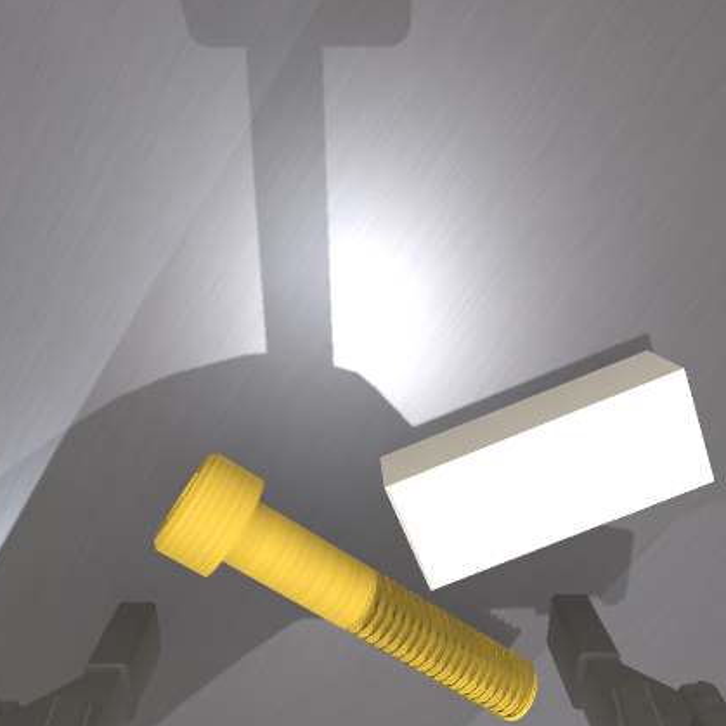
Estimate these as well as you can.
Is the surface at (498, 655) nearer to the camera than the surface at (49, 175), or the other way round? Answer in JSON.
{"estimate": "surface at (49, 175)"}
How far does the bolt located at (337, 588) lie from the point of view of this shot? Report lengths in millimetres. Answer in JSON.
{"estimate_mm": 138}
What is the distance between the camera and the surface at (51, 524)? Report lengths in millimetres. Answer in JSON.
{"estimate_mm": 153}
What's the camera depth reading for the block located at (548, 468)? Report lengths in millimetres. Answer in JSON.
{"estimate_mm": 133}
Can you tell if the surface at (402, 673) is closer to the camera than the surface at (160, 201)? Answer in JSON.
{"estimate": false}
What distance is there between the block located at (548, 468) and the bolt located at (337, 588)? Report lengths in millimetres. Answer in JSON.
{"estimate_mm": 55}
